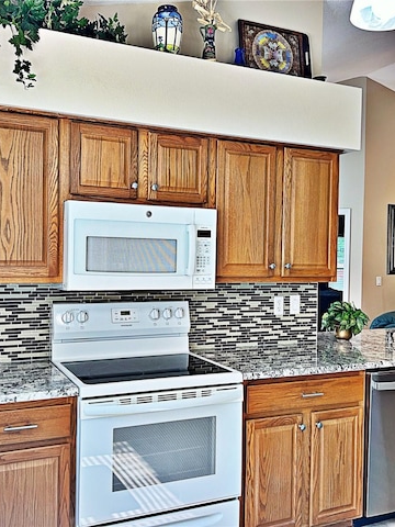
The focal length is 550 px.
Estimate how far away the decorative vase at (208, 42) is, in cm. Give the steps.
Edge pixels: (208, 24), (208, 59)
True size ≈ 17.6 cm
Size in pixels = 59 − 24 = 35 px
Depth = focal length × true size ÷ size in pixels = 550 × 17.6 ÷ 35 = 276.6 cm
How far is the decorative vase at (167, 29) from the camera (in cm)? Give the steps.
Edge pixels: (169, 4), (165, 52)
True size ≈ 22.6 cm
Size in pixels = √((169 − 165)² + (52 − 4)²) = 48 px
Depth = focal length × true size ÷ size in pixels = 550 × 22.6 ÷ 48 = 259.0 cm
